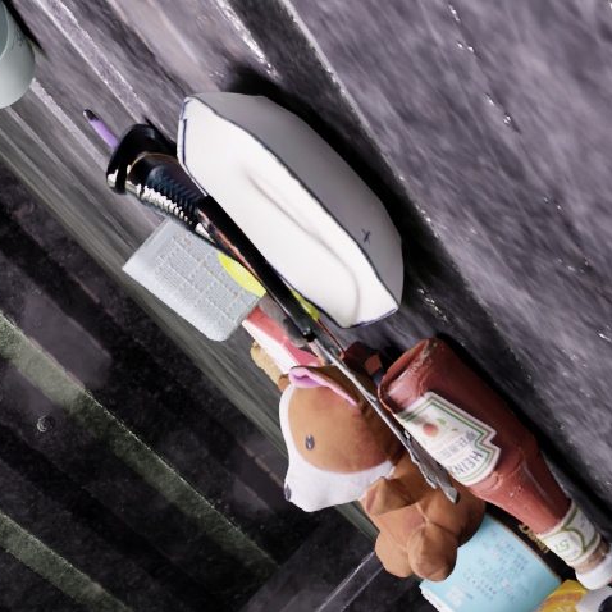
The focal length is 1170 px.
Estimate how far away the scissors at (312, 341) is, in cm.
77.0
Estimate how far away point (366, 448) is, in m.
0.867
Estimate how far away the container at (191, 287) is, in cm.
107.5
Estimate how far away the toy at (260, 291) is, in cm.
99.0
